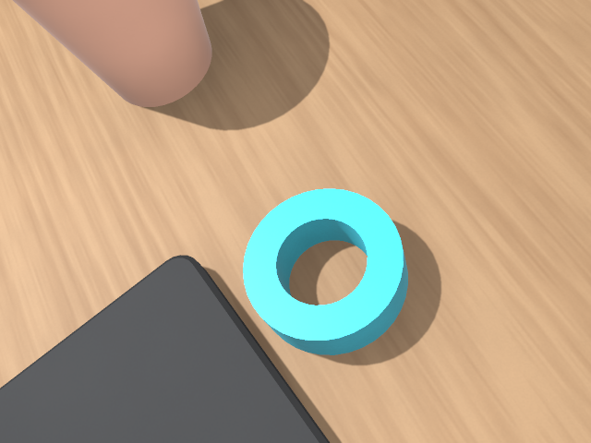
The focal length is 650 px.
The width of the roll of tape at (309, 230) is 59 mm.
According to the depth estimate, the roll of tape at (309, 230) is 237 mm from the camera.
